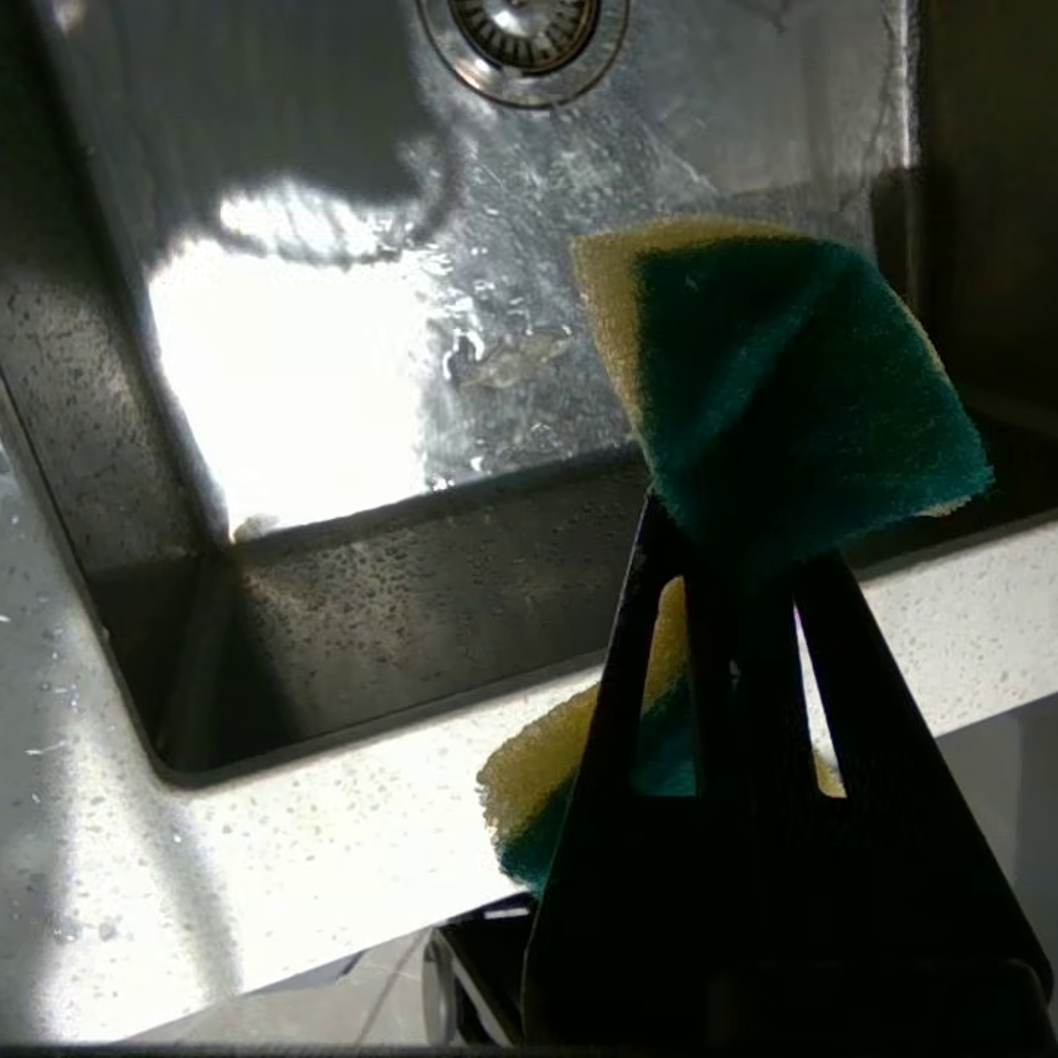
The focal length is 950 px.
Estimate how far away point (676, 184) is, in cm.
56.6
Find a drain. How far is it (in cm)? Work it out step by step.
Pixel: (529, 49)
Edges: (440, 53), (614, 53)
Span in the image = 614 - 440 = 174 px
Physical span ≈ 9.7 cm
Distance = focal length · physical span / span in the image = 950 · 9.7 / 174 = 53.0 cm
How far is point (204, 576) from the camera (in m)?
0.51
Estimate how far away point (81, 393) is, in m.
0.38
